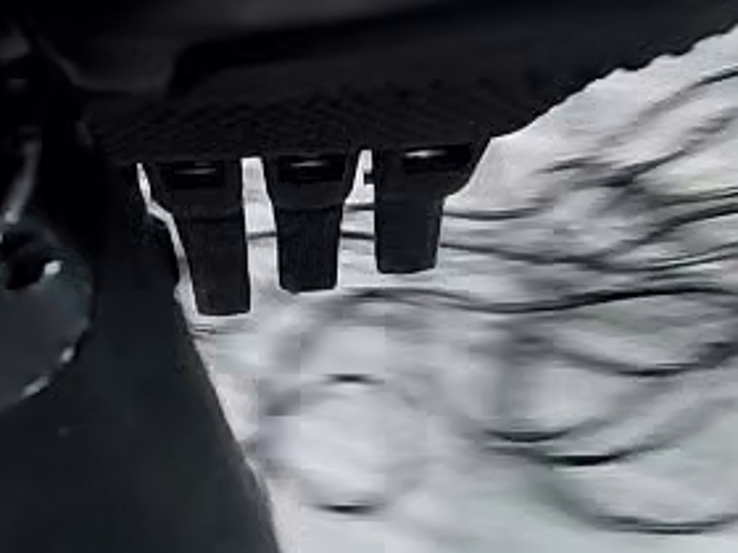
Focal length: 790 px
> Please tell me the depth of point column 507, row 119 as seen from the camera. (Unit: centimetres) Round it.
7 centimetres.
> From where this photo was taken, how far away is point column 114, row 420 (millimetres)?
61 millimetres.
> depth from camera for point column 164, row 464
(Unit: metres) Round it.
0.07 metres.
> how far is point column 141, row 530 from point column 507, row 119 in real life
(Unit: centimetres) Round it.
5 centimetres.
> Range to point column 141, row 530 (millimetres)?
65 millimetres.
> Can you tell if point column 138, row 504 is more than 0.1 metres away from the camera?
No.
